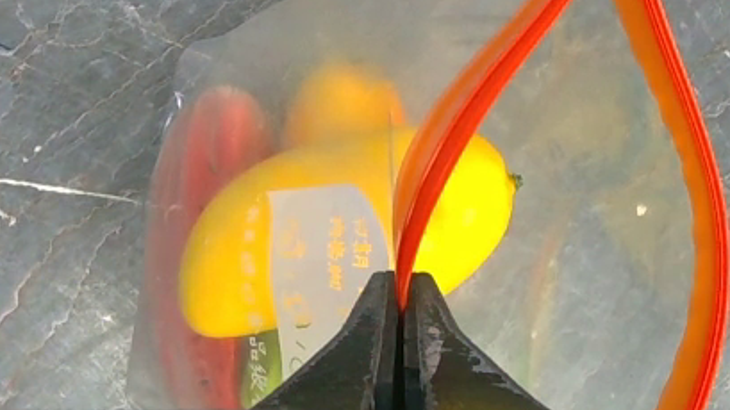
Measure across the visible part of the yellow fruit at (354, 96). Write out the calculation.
Real size ~ 5.6 cm
Endpoints: (288, 110), (395, 89)
Apparent size = sqrt((395 - 288)**2 + (110 - 89)**2) = 109 px
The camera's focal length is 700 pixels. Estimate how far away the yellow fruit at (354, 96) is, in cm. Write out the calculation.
Distance = focal length * real size / apparent size = 700 * 5.6 / 109 = 36.0 cm
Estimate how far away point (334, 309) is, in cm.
24.5
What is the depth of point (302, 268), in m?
0.24
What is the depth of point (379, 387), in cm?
8.9
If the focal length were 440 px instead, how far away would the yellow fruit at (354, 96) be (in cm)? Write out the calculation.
Distance = focal length * real size / apparent size = 440 * 5.6 / 109 = 22.6 cm
